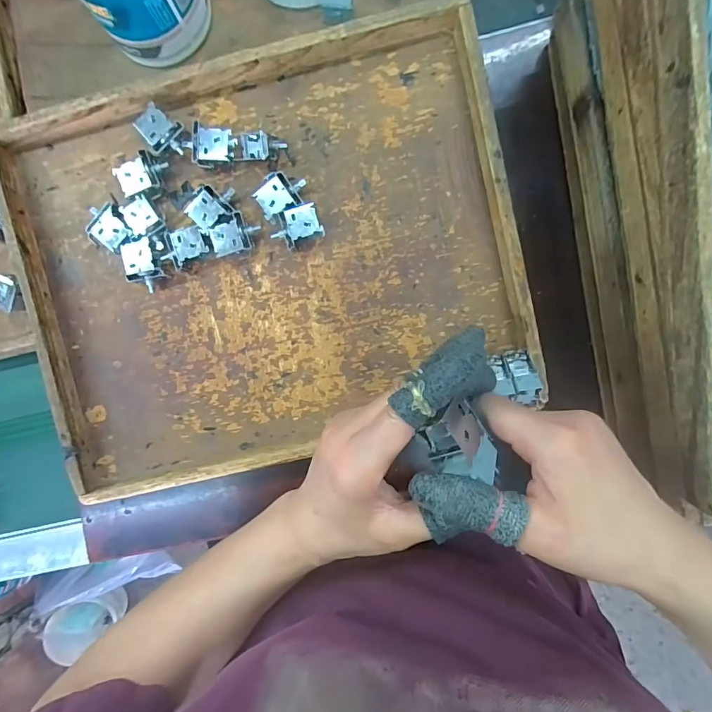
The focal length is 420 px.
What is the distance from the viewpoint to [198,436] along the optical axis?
1.476 feet

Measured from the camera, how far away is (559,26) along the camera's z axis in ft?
1.324

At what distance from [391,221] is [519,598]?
0.345 meters

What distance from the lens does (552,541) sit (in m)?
0.202

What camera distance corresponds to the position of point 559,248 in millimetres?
483

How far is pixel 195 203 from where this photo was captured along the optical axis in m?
0.416

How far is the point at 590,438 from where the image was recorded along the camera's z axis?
8.50 inches

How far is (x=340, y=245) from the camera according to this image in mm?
436

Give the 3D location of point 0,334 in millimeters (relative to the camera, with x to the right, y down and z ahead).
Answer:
(-425, -25, 488)

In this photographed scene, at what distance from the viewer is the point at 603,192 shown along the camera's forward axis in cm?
38.0

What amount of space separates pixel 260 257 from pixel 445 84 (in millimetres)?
251

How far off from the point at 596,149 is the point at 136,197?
0.439 m

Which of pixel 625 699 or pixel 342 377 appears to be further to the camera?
pixel 342 377

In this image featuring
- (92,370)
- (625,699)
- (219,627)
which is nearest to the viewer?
(625,699)

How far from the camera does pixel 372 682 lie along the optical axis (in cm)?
18.8

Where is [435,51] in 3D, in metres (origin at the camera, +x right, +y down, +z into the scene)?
(0.077, -0.297, 0.414)

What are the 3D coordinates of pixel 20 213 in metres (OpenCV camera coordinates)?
(-0.346, -0.147, 0.425)

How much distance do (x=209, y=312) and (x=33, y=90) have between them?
31.3cm

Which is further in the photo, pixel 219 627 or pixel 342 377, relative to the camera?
pixel 342 377

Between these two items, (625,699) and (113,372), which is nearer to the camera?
(625,699)

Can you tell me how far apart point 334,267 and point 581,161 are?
25.5 cm

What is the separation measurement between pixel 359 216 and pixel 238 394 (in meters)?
0.228

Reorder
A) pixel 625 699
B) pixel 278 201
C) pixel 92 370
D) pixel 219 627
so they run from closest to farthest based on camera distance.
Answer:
pixel 625 699, pixel 219 627, pixel 278 201, pixel 92 370
